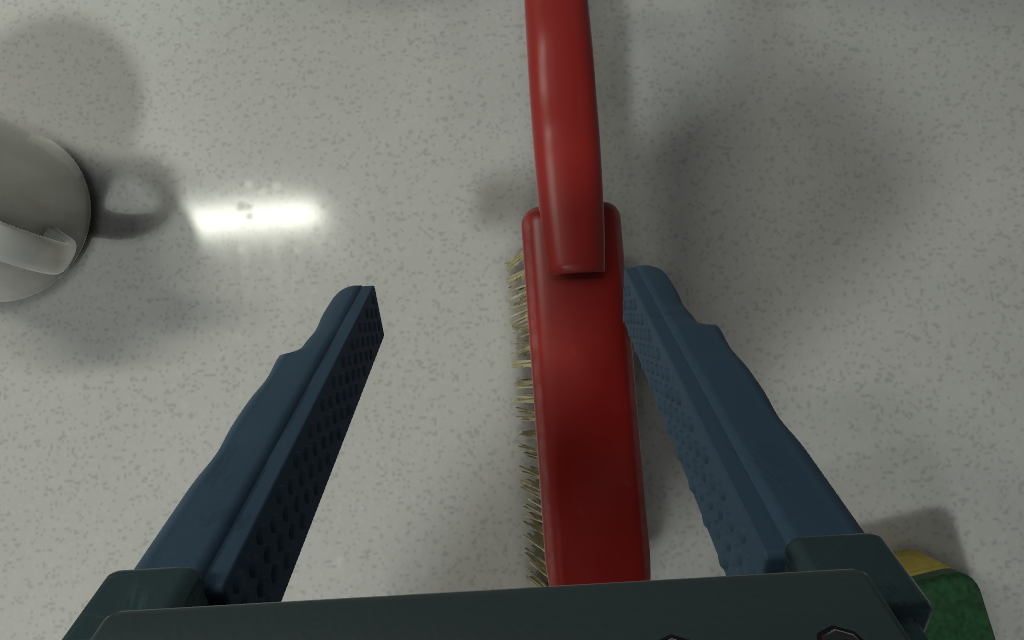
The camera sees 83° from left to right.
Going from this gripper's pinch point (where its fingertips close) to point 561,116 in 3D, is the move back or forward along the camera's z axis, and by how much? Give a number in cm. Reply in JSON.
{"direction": "forward", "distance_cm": 2.6}

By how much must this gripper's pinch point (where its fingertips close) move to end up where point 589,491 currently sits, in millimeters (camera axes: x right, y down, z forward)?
(29, 63, 25)

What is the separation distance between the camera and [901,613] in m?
0.065

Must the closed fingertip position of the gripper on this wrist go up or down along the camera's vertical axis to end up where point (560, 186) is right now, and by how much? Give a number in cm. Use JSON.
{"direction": "up", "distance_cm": 4.0}

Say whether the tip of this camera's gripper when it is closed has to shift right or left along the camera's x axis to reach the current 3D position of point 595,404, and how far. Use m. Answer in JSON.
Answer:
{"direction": "right", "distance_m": 0.031}

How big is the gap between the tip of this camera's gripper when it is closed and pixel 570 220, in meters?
0.044

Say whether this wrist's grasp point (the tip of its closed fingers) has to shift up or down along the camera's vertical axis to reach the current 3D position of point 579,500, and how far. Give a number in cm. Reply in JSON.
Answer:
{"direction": "down", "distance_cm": 6.6}

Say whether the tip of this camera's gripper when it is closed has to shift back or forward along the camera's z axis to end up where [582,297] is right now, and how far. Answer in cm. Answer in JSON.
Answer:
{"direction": "forward", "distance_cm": 2.9}

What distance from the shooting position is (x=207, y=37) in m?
0.278

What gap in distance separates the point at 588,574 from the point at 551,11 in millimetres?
190

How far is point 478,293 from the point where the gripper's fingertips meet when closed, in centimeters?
9.5

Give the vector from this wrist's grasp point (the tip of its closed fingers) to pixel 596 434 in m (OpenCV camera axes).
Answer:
(0.032, 0.044, 0.026)

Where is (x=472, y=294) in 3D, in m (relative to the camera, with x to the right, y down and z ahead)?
(-0.018, -0.012, 0.262)

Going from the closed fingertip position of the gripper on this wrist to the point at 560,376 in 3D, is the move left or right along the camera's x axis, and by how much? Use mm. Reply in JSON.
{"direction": "right", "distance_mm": 20}

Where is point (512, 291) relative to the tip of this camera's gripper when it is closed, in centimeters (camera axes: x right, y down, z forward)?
(0.3, -0.8, 9.3)

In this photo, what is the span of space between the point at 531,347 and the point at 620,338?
0.031m

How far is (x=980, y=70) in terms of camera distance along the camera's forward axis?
26.2cm

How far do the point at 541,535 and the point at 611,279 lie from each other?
0.389 feet

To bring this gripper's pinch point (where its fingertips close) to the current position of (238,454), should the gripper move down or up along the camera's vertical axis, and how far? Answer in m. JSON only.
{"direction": "down", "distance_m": 0.029}

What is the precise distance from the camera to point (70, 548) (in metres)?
0.259
